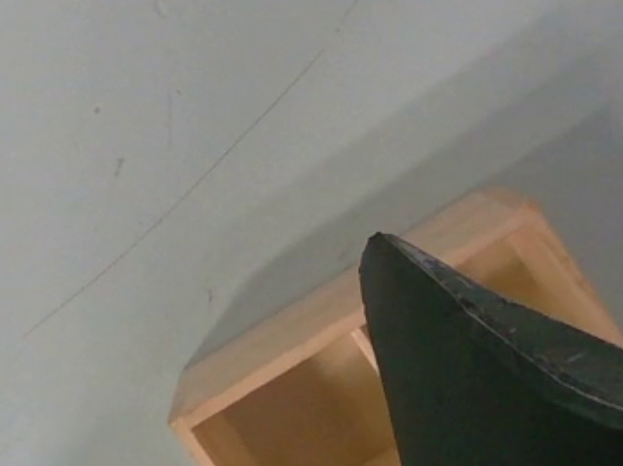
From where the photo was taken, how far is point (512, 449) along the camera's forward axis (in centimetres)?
9.4

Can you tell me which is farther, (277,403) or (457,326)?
(277,403)

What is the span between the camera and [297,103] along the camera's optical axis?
0.33m

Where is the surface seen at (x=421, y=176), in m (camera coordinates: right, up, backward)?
(0.045, 0.025, -0.340)

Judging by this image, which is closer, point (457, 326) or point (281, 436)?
point (457, 326)

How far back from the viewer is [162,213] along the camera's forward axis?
1.100 feet

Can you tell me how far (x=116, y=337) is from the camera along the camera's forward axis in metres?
0.34

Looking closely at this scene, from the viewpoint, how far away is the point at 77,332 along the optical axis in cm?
34.3

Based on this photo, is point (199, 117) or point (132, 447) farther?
point (132, 447)

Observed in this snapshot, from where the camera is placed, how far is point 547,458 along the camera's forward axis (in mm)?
86

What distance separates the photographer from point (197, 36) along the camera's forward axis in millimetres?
321

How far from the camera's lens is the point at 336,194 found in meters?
0.34

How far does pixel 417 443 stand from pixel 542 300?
241mm

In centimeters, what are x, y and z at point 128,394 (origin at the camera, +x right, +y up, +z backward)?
(-8.5, -7.4, -35.0)

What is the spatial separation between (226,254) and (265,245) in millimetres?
18

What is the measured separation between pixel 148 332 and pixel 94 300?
0.093ft

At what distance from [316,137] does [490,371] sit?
243mm

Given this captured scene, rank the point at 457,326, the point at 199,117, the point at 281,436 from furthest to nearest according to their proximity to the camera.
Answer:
1. the point at 281,436
2. the point at 199,117
3. the point at 457,326

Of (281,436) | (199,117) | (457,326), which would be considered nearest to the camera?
(457,326)

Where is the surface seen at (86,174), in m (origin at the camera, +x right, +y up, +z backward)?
(-0.101, 0.026, -0.329)

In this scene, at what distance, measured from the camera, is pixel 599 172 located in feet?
1.13

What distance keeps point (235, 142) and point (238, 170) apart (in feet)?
0.04

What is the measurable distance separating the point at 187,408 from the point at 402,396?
18.5 cm
